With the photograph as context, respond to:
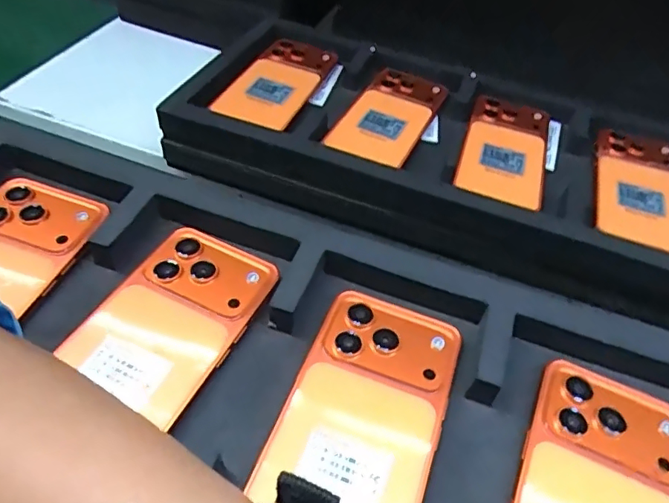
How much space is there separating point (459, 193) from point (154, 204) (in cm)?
23.4

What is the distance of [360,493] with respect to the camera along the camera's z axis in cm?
24.6

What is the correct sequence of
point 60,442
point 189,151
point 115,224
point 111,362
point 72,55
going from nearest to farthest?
point 60,442 → point 111,362 → point 115,224 → point 189,151 → point 72,55

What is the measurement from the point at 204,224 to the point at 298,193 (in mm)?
140

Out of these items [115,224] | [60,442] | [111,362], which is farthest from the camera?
[115,224]

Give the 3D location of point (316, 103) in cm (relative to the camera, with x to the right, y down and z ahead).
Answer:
(-1.8, -14.5, 52.9)

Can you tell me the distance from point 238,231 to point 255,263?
2.7 centimetres

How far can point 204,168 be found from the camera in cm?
48.3

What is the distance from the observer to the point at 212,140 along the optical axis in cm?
47.3

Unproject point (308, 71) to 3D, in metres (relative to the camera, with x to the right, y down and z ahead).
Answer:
(-0.027, -0.182, 0.544)

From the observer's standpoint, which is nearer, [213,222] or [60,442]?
[60,442]

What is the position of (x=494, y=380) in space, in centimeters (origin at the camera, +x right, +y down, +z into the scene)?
(8.2, 6.6, 27.5)

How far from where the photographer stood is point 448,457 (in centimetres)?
26.3

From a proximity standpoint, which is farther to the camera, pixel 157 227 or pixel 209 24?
pixel 209 24

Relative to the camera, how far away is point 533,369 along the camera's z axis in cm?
30.5

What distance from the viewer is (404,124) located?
19.81 inches

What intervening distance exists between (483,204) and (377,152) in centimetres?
10.7

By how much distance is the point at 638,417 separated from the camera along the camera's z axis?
0.279 m

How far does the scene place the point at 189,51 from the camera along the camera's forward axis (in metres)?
0.727

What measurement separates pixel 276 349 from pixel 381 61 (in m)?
0.376

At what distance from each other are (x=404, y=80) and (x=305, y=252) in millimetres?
314

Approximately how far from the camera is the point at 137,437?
199 mm
